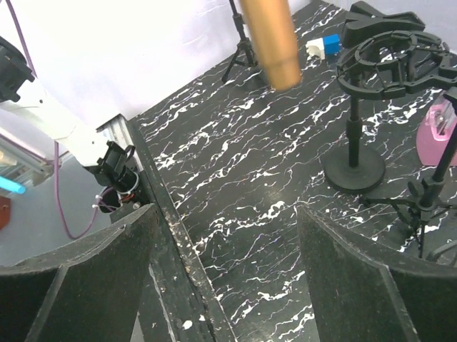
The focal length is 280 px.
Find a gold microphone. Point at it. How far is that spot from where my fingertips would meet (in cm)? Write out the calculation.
Where the fingertips would meet: pixel (226, 211), depth ≈ 14.9 cm
Gold microphone: pixel (267, 17), depth ≈ 19.4 cm
Ahead = object depth - fingertip depth = 19.4 - 14.9 = 4.5 cm
Right of the fingertips ≈ 2.8 cm
Down from the fingertips ≈ -12.9 cm
Straight-line distance = √(ahead² + right² + down²) = √(4.5² + 2.8² + (-12.9)²) = 13.9 cm
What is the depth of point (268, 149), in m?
0.639
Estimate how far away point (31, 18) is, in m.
0.651
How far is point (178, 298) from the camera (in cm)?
52.6
